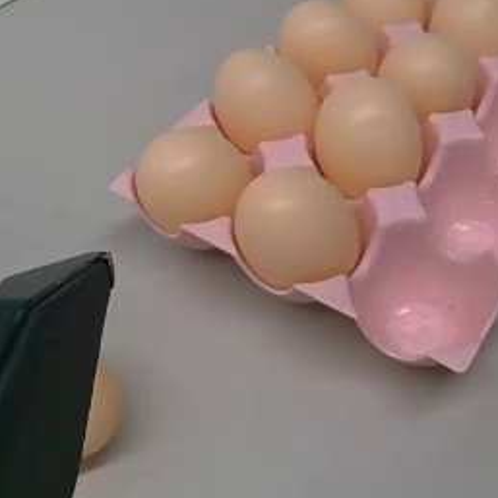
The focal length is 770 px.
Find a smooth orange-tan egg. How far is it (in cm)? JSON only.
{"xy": [299, 229], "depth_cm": 23.2}
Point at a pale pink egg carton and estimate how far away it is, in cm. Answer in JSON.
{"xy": [454, 235], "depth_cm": 27.7}
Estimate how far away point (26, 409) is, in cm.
7.2
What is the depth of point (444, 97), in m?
0.28
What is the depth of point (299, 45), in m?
0.30
